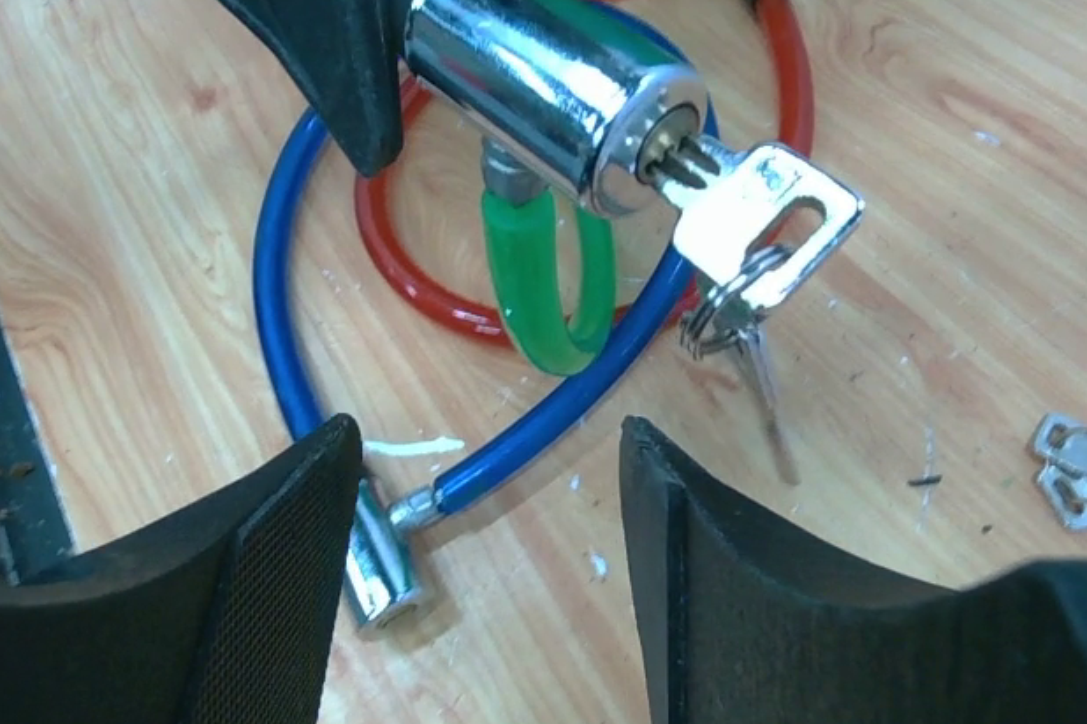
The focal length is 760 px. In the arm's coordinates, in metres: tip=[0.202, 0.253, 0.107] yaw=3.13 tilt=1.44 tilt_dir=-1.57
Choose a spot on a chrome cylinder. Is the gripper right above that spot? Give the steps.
Chrome cylinder: pixel (561, 83)
Spot straight below the gripper: (528, 568)
Gap right in the picture ≈ 0.017 m
Gap up in the picture ≈ 0.010 m
Picture right, in the arm's axes = (cos(yaw), sin(yaw)) = (cos(3.13), sin(3.13)) = (-1.000, 0.012)
Picture up, in the arm's axes = (-sin(yaw), cos(yaw)) = (-0.012, -1.000)
Move = gap right · picture right + gap up · picture up = 0.017 · (-1.000, 0.012) + 0.010 · (-0.012, -1.000) = (-0.017, -0.010) m
Target = tip + move = (0.202, 0.253) + (-0.017, -0.010) = (0.185, 0.243) m
Distance to move = √((-0.017)² + (-0.010)²) = 0.01972 m
Lined up (within 0.02 m)? 0.01972 < 0.02, so yes
